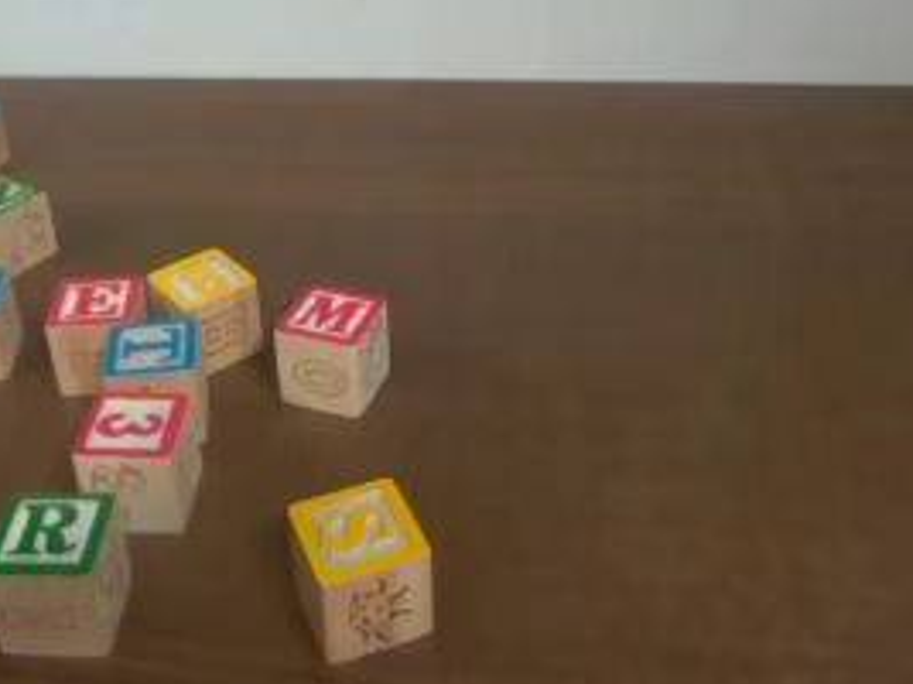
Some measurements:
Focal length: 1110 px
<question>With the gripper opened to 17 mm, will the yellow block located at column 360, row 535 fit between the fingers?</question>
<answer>No</answer>
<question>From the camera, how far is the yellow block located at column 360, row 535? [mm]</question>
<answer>292</answer>
